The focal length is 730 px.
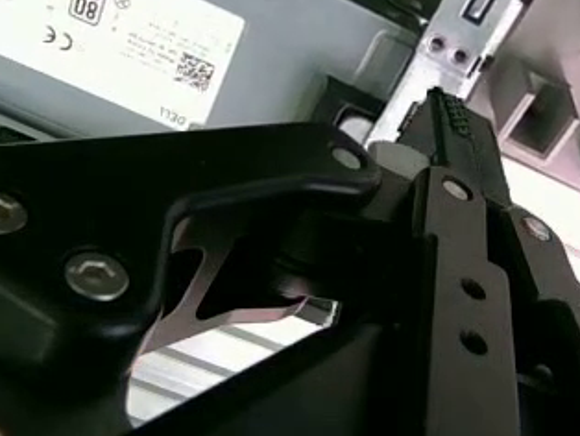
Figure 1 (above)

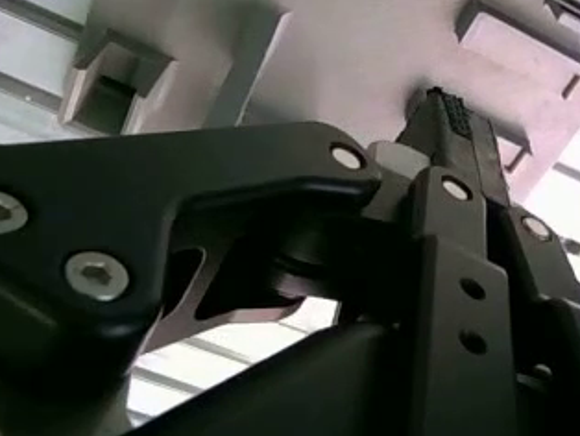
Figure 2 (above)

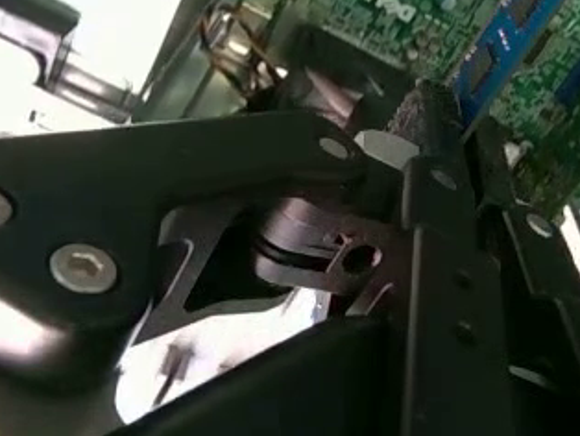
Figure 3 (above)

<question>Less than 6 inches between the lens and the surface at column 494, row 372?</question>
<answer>Yes</answer>
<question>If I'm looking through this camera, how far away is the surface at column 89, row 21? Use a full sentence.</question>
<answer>Relative to the camera, the surface at column 89, row 21 sits at a depth of 8.4 inches.</answer>
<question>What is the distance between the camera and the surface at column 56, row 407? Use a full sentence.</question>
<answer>The estimated depth of the surface at column 56, row 407 from the camera is 3.1 inches.</answer>
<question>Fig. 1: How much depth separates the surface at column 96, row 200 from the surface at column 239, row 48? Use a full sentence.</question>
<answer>The depth gap between the surface at column 96, row 200 and the farther surface at column 239, row 48 is 4.8 inches.</answer>
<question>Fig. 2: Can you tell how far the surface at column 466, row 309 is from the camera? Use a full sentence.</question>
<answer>The z-distance from the camera to the surface at column 466, row 309 is 3.5 inches.</answer>
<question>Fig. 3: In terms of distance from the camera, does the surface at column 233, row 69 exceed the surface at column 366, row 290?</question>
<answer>Yes</answer>
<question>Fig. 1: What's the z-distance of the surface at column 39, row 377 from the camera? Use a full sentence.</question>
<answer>The range from the camera to the surface at column 39, row 377 is 3.1 inches.</answer>
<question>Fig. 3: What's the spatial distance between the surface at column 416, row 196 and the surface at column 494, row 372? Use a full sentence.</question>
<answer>Going straight from the surface at column 416, row 196 to the surface at column 494, row 372 covers 1.6 inches.</answer>
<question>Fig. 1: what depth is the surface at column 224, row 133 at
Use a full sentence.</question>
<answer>The camera is separated from the surface at column 224, row 133 by 4.4 inches.</answer>
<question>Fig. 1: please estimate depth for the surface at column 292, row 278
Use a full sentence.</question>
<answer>The distance from the camera to the surface at column 292, row 278 is 4.5 inches.</answer>
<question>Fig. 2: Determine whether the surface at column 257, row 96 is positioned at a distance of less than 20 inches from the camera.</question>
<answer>Yes</answer>
